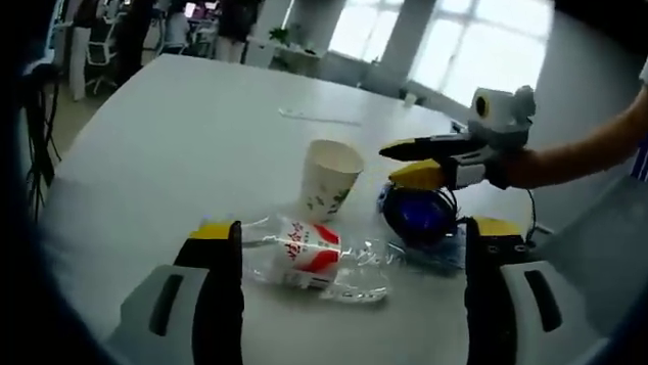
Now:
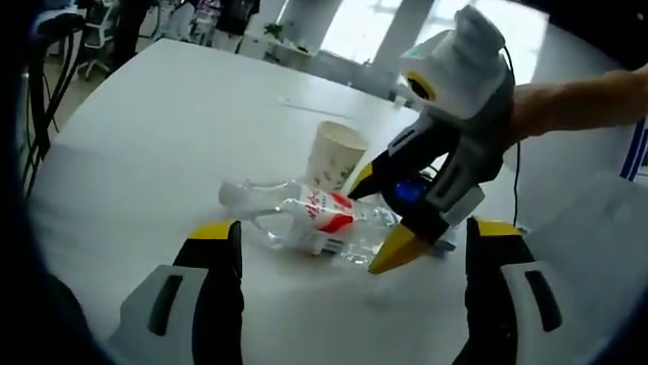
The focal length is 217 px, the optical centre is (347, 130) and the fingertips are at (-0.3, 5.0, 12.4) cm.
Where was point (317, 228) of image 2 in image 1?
[298, 268]
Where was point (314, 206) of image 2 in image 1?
[295, 244]
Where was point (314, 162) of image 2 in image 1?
[306, 186]
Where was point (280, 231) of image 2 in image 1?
[262, 267]
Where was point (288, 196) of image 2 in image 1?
[268, 234]
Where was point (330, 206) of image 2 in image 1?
[314, 242]
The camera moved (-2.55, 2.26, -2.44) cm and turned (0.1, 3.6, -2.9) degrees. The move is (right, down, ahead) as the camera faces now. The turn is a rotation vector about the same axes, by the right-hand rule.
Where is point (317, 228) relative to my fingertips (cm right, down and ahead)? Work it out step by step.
In image 1: (298, 268)
Lens distortion: too large to triangulate
Estimated depth ≈ 15.4 cm
Right of the camera ≈ -2.3 cm
Down from the camera ≈ 7.5 cm
From the fingertips = (right, down, depth) - fingertips = (-2.3, 7.5, 15.4) - (-0.3, 5.0, 12.4) = (-2.0, 2.5, 3.0) cm
Between the fingers? no
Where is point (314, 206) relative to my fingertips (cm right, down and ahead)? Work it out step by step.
In image 1: (295, 244)
Lens distortion: too large to triangulate
Estimated depth ≈ 16.3 cm
Right of the camera ≈ -2.6 cm
Down from the camera ≈ 5.9 cm
From the fingertips = (right, down, depth) - fingertips = (-2.6, 5.9, 16.3) - (-0.3, 5.0, 12.4) = (-2.3, 0.9, 3.9) cm
Between the fingers? no
